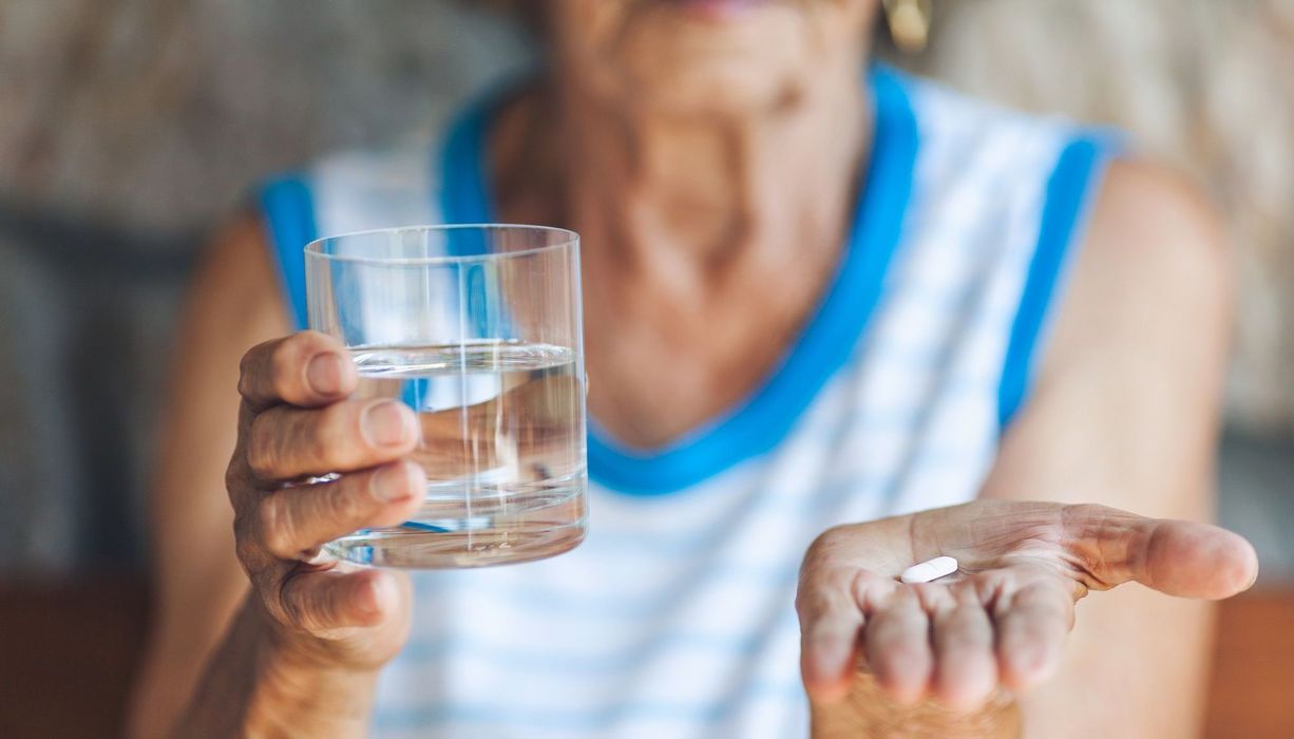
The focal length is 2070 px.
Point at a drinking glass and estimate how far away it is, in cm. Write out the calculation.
Pixel: (465, 383)
Edge pixels: (427, 228), (513, 560)
Size in pixels = √((513 - 427)² + (560 - 228)²) = 343 px
Physical size ≈ 9.5 cm
Depth = focal length × physical size / size in pixels = 2070 × 9.5 / 343 = 57.3 cm
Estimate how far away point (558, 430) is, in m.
0.59
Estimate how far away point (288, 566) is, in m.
0.60
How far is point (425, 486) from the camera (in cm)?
56.1
